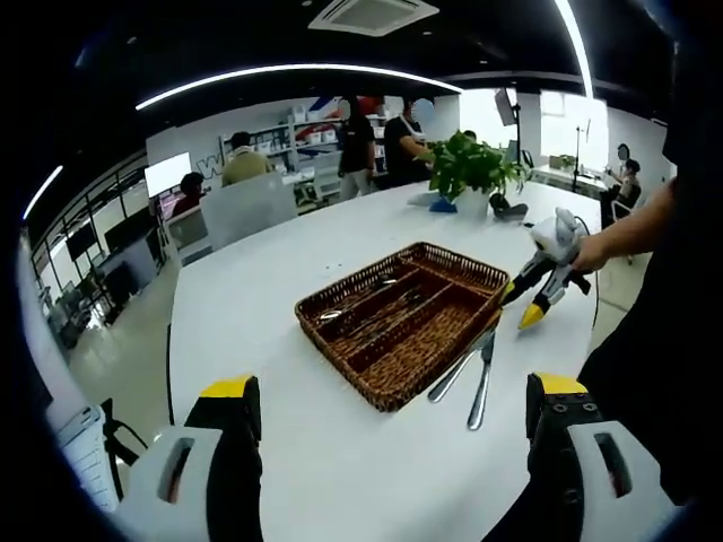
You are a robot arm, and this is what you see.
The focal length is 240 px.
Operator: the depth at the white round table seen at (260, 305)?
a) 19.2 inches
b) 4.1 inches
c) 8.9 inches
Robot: a) 19.2 inches
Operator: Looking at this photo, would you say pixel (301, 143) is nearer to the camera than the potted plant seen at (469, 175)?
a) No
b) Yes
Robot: a) No
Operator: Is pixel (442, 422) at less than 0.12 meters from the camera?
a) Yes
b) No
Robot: b) No
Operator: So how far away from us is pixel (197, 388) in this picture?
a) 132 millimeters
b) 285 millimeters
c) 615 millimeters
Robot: b) 285 millimeters
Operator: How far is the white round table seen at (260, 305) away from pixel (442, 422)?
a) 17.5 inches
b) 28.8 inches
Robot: a) 17.5 inches
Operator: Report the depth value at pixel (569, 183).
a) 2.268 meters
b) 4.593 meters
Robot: a) 2.268 meters
